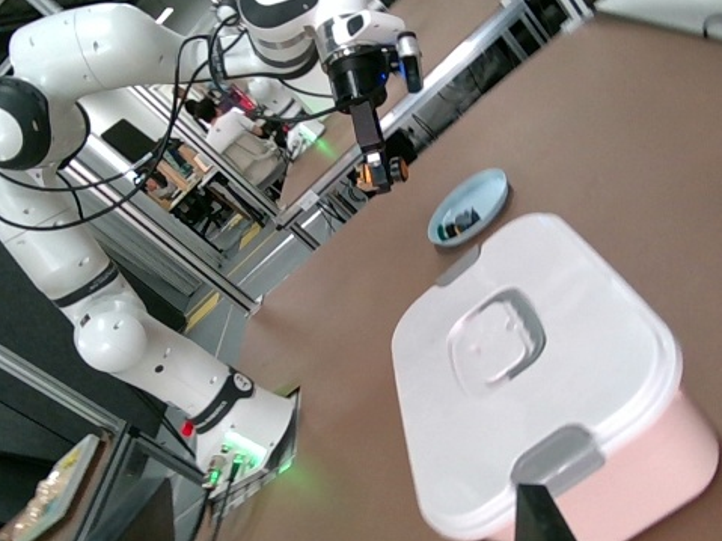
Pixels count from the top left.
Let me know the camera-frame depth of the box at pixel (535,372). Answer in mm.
It's about 464mm away.
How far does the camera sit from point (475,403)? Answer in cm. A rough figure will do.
Its depth is about 50cm.
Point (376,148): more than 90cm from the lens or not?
No.
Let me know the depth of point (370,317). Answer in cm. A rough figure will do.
113cm, roughly.
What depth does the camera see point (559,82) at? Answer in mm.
It's roughly 1222mm from the lens.
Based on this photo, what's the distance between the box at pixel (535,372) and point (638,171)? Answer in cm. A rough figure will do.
The distance is about 49cm.
